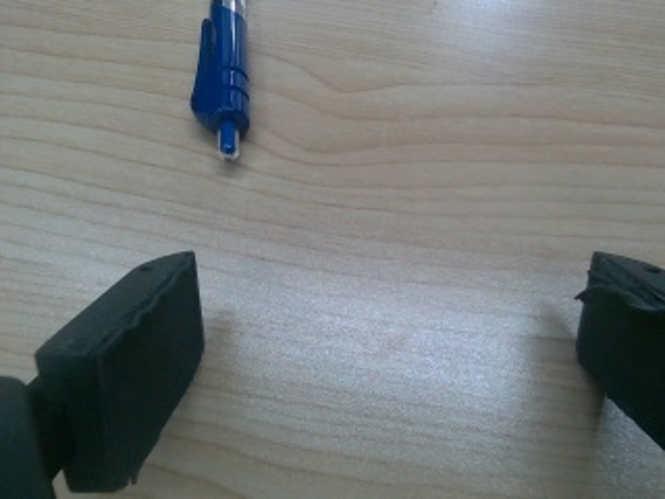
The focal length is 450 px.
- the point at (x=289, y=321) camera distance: 4.2 in
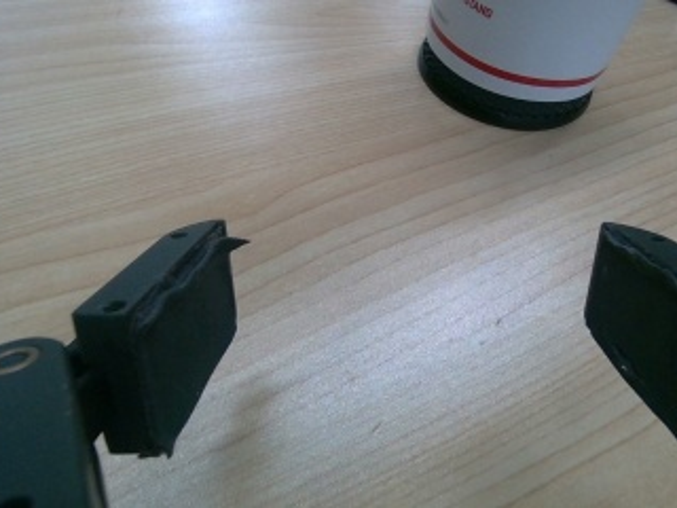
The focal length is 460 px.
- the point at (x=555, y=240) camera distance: 6.2 in
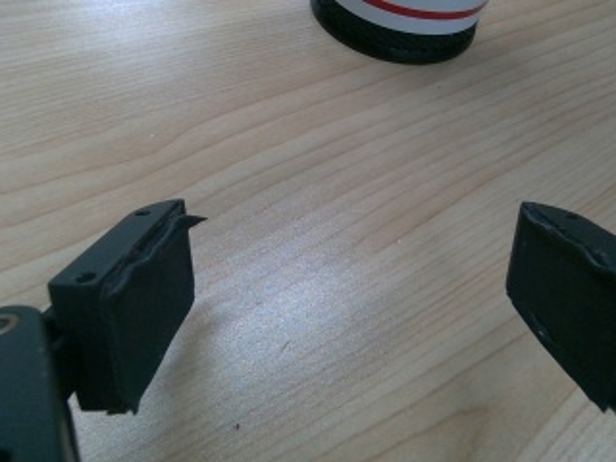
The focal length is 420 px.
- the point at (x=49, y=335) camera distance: 2.7 in
